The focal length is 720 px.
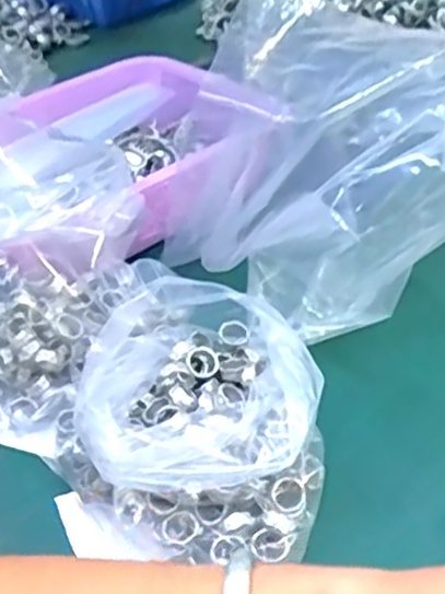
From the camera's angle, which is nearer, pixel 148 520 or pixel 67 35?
pixel 148 520

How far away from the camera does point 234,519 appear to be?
1.266ft

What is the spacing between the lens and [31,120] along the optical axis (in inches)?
27.27

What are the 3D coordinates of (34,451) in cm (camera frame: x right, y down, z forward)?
(-12.4, 10.2, 46.8)

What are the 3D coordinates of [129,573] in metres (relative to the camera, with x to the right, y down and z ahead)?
(-0.039, 0.115, 0.292)

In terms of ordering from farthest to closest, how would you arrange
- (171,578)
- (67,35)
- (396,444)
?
(67,35) > (396,444) > (171,578)

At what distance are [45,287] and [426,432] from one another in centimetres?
27.1

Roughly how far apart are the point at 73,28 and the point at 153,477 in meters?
0.86

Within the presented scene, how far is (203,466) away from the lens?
36.6 centimetres

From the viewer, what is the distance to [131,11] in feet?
3.63

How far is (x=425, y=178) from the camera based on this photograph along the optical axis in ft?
1.37

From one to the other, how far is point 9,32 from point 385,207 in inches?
29.11

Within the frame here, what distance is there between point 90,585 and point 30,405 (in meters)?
0.20

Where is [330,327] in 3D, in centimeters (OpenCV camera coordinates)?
(7.6, 2.2, 50.9)

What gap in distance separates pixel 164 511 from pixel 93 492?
1.75 inches

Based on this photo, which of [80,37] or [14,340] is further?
[80,37]

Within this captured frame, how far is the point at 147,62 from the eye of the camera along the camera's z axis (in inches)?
29.86

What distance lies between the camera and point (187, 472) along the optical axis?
36.5 centimetres

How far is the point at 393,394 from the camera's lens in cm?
47.3

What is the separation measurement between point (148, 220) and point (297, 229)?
0.15 meters

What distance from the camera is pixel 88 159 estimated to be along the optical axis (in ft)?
2.28

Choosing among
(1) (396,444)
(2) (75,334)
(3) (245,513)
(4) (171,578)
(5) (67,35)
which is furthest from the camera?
(5) (67,35)

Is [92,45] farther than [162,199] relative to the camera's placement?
Yes
